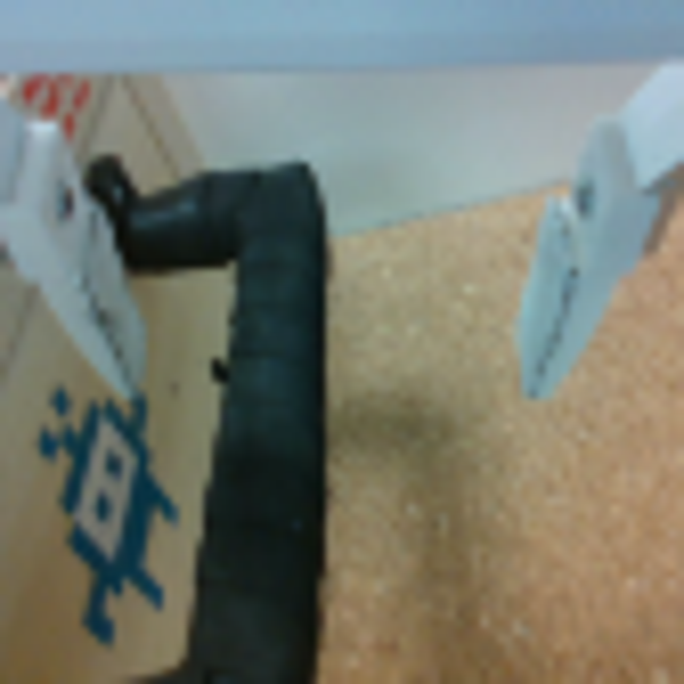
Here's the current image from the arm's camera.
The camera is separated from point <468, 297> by 45.6cm.
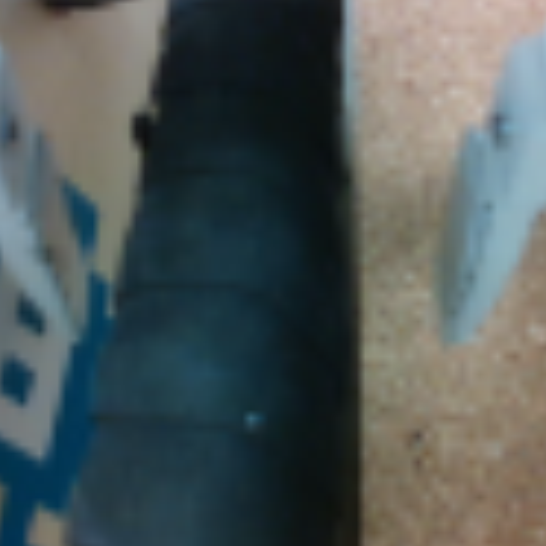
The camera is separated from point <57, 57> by 22.3cm.
